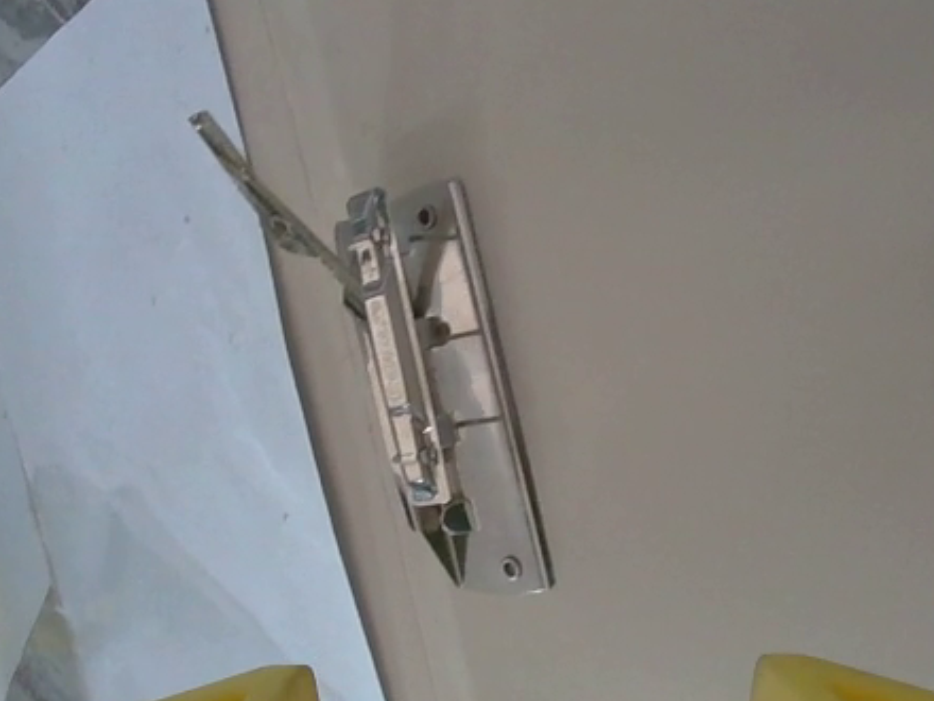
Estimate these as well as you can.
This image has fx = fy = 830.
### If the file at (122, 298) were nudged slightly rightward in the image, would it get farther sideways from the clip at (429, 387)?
no

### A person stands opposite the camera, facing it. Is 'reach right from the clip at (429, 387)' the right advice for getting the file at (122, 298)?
yes

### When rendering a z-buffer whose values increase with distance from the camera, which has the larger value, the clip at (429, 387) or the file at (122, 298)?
the file

